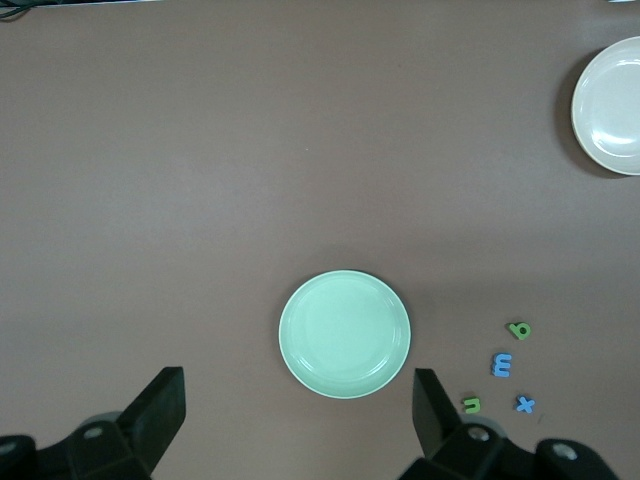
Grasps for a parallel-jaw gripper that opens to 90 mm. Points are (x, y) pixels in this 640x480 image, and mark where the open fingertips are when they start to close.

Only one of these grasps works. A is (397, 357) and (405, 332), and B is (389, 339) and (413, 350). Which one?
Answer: B

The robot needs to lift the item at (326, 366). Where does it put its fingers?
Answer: [[380, 344], [417, 351]]

